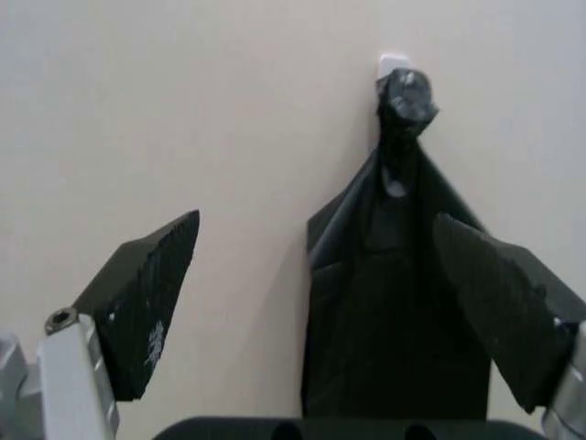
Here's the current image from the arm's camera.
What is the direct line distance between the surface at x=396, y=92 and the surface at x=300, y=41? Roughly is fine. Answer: about 0.13 meters
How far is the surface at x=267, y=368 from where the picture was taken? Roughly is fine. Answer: about 0.40 meters
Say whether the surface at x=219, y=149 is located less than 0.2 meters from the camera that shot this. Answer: no
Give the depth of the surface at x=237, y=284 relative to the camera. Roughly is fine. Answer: about 0.38 meters
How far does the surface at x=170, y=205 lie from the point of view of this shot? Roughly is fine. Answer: about 0.36 meters
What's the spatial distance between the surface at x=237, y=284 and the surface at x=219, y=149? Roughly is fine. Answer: about 0.13 meters
